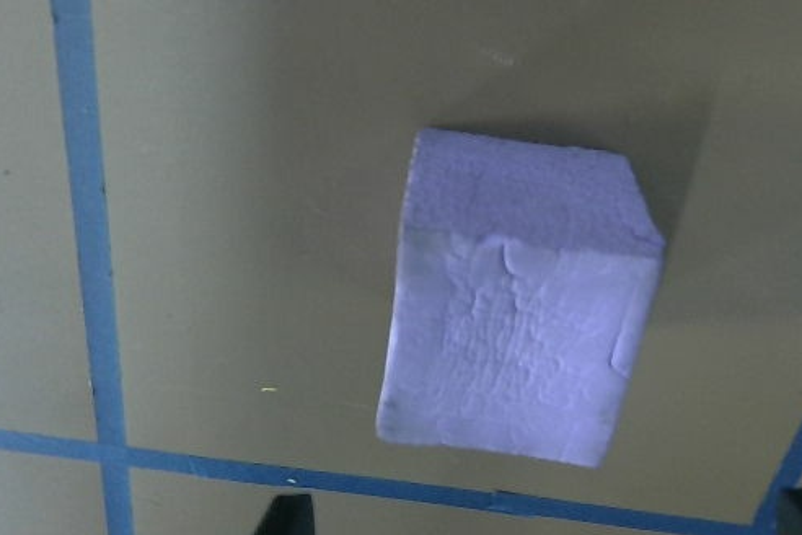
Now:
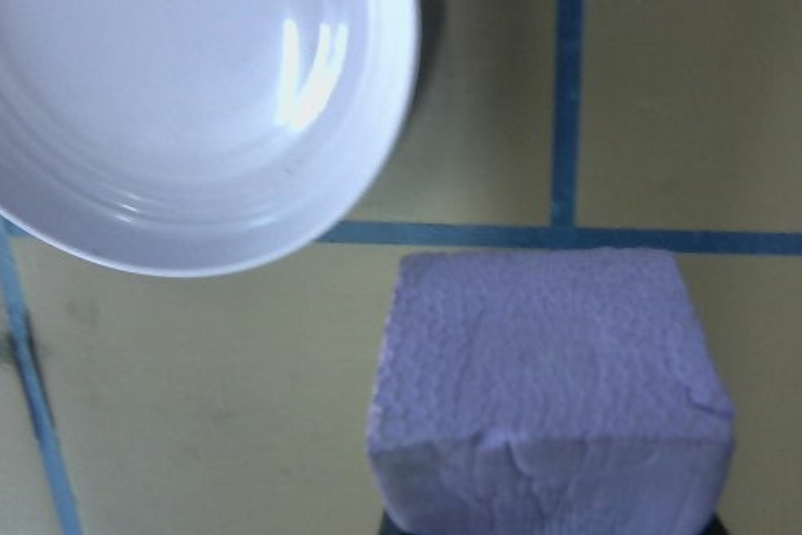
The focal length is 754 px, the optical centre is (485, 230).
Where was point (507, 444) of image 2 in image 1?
moved
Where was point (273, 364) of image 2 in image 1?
out of view
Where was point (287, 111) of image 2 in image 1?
out of view
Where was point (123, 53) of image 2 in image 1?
out of view
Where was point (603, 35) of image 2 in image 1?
out of view
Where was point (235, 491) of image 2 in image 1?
out of view
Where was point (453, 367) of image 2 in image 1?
moved
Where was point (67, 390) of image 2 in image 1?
out of view
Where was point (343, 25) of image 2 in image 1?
out of view
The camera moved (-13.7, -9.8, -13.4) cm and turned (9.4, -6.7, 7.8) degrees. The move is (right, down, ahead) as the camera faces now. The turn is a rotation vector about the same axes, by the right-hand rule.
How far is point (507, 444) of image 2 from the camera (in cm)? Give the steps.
Same point in image 1: it moved, so can't triangulate
Depth ≈ 12.6 cm
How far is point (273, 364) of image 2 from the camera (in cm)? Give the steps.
Same point in image 1: out of view, so can't triangulate
Depth ≈ 34.3 cm
